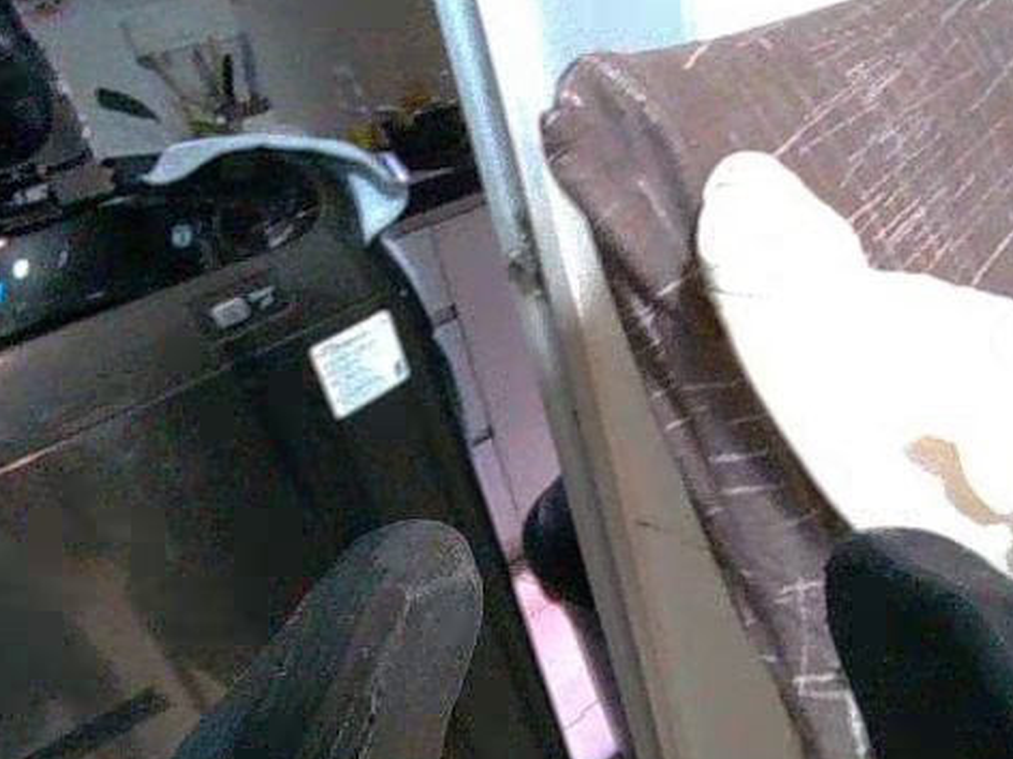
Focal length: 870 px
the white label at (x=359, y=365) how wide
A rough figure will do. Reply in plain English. For the white label at (x=359, y=365), the width is 6 centimetres.
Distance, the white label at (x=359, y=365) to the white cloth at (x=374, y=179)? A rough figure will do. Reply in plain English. A string stretched from the white label at (x=359, y=365) to the white cloth at (x=374, y=179) would measure 12 centimetres.
